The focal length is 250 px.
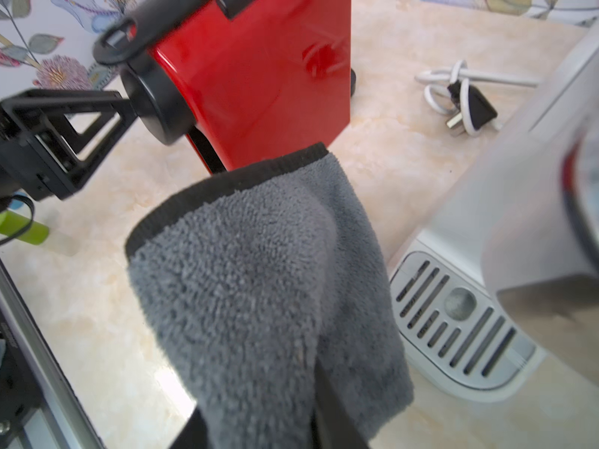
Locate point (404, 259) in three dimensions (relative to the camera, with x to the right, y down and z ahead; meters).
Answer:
(0.097, 0.030, 0.255)

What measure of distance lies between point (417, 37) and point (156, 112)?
1.393 feet

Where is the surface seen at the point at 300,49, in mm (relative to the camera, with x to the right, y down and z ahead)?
(0, -139, 211)

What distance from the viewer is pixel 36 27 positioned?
372mm

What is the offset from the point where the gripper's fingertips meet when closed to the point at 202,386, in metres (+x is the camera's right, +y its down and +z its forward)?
(-0.011, -0.012, -0.038)

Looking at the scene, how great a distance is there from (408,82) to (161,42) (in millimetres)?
341

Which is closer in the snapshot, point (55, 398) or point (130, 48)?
point (130, 48)

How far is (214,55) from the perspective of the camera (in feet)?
0.52

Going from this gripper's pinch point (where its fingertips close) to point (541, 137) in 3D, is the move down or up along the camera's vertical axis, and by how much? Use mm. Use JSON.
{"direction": "up", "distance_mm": 87}

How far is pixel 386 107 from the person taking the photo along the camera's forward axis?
0.36m

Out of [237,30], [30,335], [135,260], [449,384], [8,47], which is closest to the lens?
[135,260]

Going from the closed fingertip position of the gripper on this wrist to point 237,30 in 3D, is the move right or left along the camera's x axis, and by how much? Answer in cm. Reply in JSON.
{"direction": "left", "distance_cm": 3.1}

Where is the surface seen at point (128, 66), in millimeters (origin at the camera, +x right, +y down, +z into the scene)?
(-108, -93, 142)

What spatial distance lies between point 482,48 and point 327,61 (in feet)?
0.92

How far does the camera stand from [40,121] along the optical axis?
149 mm

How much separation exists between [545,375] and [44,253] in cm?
57.7

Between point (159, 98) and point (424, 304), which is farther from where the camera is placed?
point (424, 304)

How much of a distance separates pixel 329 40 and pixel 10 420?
19.44 inches

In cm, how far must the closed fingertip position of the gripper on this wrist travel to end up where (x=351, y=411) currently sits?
4.1

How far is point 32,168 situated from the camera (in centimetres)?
15.4

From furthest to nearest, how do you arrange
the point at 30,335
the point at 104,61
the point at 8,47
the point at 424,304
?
1. the point at 8,47
2. the point at 30,335
3. the point at 424,304
4. the point at 104,61

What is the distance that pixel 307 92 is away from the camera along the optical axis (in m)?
0.24

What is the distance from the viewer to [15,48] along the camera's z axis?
0.36 meters

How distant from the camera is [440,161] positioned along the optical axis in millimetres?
320

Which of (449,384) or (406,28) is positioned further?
(406,28)

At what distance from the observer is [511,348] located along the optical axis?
221mm

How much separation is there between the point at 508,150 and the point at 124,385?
1.228ft
